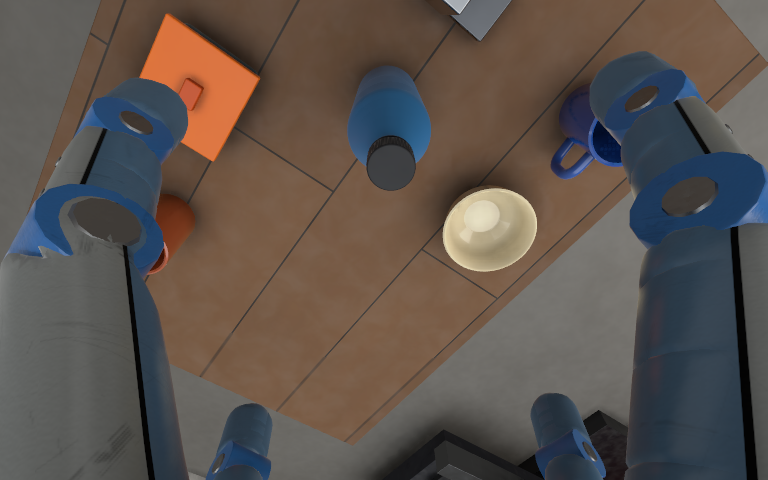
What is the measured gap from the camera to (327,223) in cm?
53.3

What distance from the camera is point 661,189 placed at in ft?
0.214

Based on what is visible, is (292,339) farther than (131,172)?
Yes

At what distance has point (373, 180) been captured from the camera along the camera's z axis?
25.1 centimetres

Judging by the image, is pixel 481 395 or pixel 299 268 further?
pixel 481 395

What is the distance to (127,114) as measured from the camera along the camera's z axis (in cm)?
8.5

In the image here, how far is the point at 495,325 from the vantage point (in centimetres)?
162.3

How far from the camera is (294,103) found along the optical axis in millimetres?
460

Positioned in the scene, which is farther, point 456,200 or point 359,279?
point 359,279

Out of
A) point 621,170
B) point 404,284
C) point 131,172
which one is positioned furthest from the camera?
point 404,284

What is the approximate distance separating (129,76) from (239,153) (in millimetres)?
135

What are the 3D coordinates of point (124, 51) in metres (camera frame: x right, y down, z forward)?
(-0.274, -0.199, 0.434)

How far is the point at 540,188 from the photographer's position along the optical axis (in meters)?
0.510

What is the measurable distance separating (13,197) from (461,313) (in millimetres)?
1549

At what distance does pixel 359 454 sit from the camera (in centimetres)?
201.4

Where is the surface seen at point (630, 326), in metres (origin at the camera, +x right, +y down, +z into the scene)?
(0.976, 0.342, 1.628)

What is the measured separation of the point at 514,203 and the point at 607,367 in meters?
1.577

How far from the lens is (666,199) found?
63mm

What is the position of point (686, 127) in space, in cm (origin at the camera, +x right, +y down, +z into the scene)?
(5.2, -1.9, 7.0)

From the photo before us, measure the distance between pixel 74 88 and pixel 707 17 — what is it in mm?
674

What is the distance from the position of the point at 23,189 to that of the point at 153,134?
1689 millimetres

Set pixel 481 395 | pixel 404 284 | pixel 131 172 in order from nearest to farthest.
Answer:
pixel 131 172 < pixel 404 284 < pixel 481 395

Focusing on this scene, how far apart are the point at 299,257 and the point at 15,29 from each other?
120.5 centimetres
